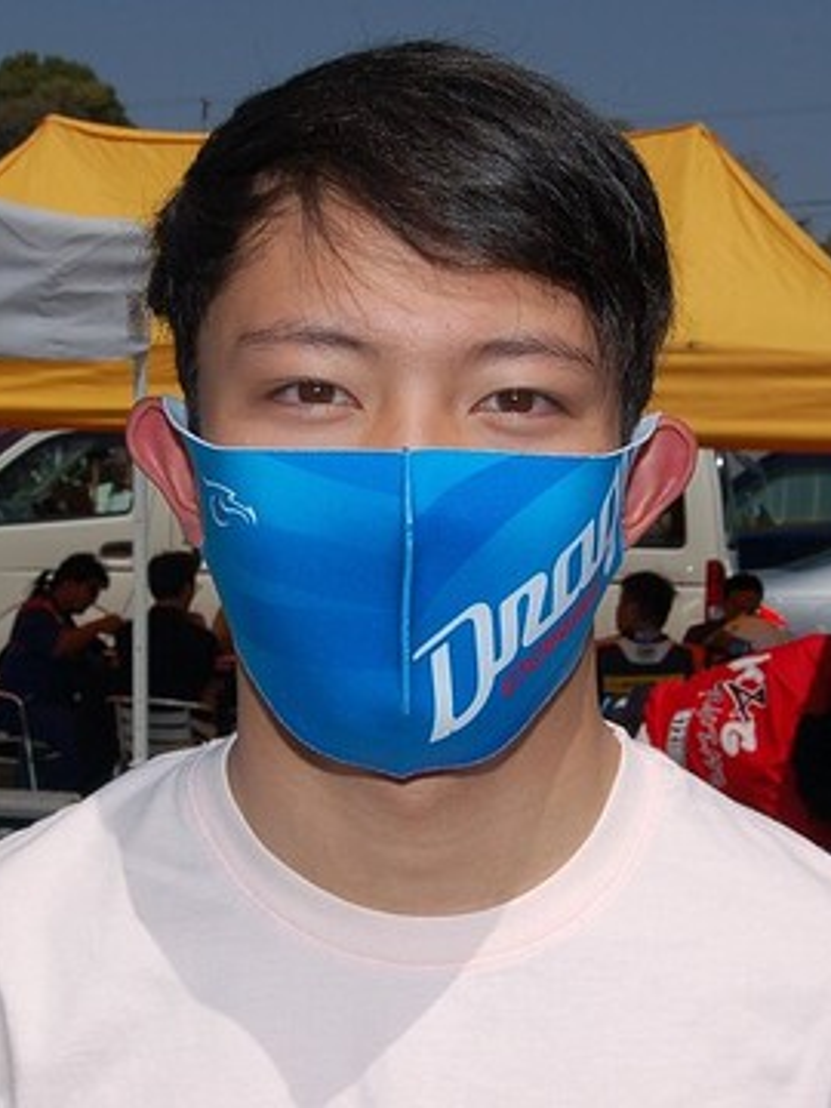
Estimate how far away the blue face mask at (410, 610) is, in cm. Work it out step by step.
Edges: (162, 419), (658, 419)
Actual size ≈ 16.5 cm
Size in pixels = 658 - 162 = 496 px
Focal length ≈ 2630 px
Depth = focal length · actual size / size in pixels = 2630 · 16.5 / 496 = 87.5 cm
